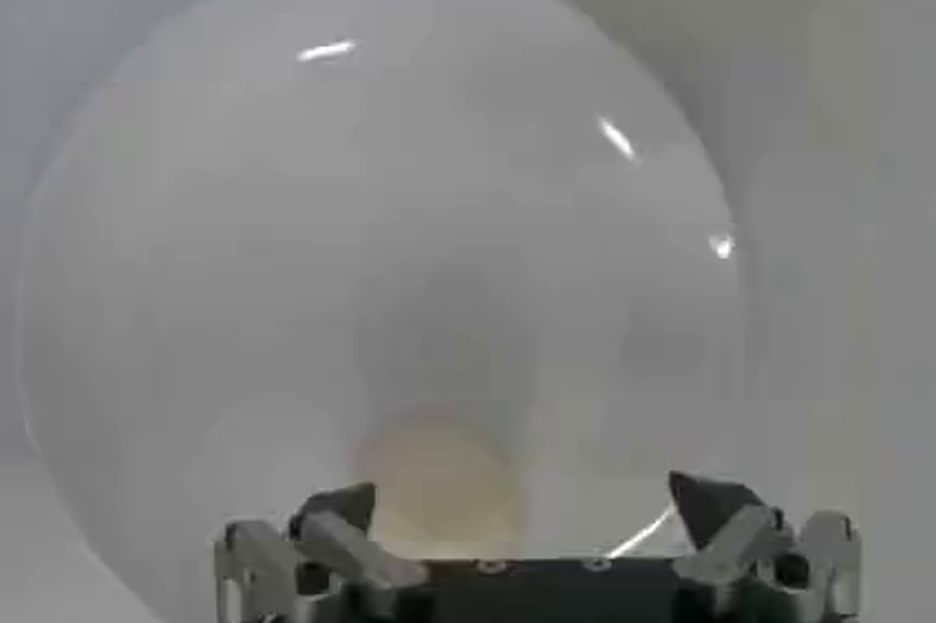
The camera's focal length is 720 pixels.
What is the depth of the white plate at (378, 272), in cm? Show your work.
Actual size ~ 30.6 cm
Edges: (21, 358), (719, 192)
Apparent size = sqrt((719 - 21)**2 + (358 - 192)**2) = 717 px
Distance = focal length * actual size / apparent size = 720 * 30.6 / 717 = 30.7 cm
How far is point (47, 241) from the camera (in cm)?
27.7
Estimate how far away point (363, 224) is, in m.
0.322
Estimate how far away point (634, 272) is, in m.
0.344
